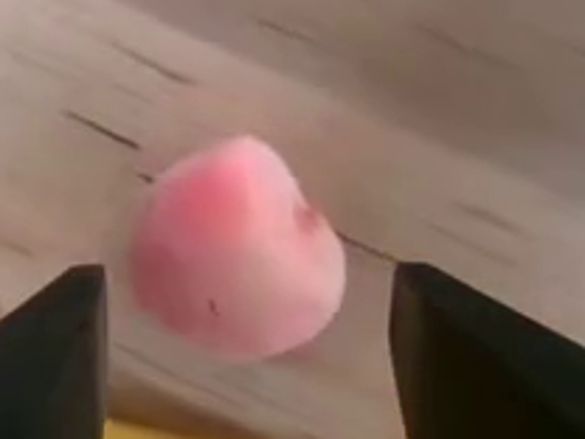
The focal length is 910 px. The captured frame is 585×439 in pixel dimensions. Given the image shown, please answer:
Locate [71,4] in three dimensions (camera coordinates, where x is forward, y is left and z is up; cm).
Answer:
(14.2, 3.5, 3.5)

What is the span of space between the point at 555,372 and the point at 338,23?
8.2cm

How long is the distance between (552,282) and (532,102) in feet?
0.10

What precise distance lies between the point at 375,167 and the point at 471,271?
24 millimetres

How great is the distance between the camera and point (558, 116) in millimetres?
155

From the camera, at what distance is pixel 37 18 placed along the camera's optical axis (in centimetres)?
14.2

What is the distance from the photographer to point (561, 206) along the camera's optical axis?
0.522 ft

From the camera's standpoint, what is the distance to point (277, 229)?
13.5cm

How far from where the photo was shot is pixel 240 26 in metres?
0.15

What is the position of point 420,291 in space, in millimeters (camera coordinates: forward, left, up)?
(100, -13, -7)

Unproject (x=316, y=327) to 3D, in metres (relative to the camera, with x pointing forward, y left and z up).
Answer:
(0.138, -0.003, -0.016)

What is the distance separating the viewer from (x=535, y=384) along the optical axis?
7.7cm

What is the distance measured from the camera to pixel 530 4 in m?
0.15

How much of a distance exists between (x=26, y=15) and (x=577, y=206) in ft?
0.32

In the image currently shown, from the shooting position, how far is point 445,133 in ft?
0.51

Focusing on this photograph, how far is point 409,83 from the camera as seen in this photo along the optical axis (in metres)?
0.15

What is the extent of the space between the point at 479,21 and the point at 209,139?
1.87 inches
